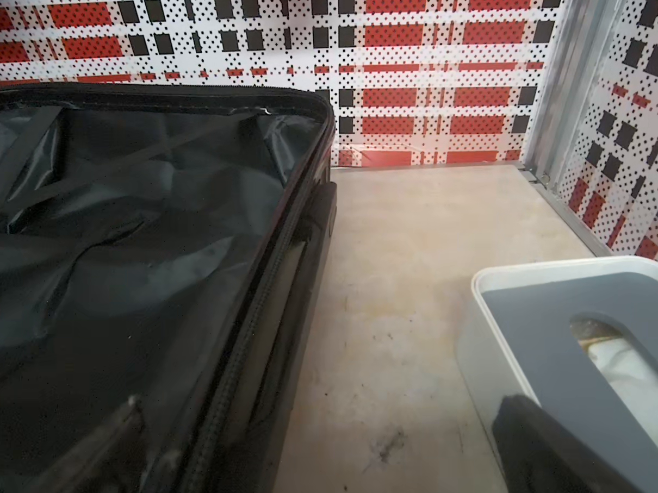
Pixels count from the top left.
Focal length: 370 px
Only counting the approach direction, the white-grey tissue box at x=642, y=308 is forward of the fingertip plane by 115 mm.
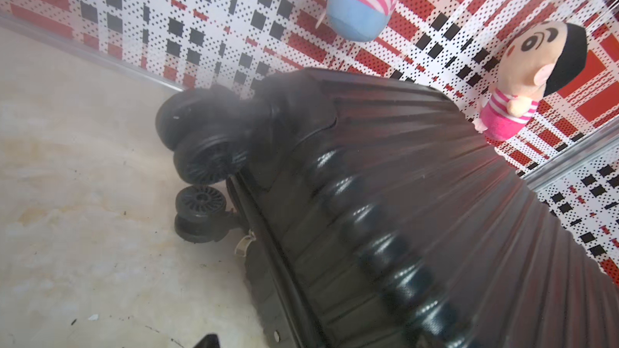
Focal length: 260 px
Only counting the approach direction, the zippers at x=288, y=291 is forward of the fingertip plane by 80 mm.
